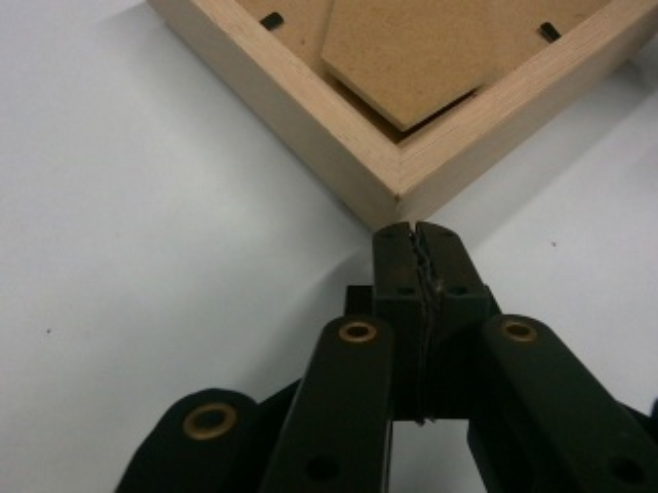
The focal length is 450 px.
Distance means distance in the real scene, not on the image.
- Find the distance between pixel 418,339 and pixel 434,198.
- About 47 mm.
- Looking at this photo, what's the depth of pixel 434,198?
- 109 mm.
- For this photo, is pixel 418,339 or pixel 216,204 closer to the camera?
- pixel 418,339
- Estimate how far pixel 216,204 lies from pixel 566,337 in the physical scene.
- About 100 mm apart.
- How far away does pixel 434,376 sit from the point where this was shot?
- I'd say 73 mm.
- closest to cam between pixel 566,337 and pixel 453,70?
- That's pixel 566,337.
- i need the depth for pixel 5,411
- Roughly 107 mm from the viewpoint.
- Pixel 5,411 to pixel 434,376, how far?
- Roughly 98 mm.
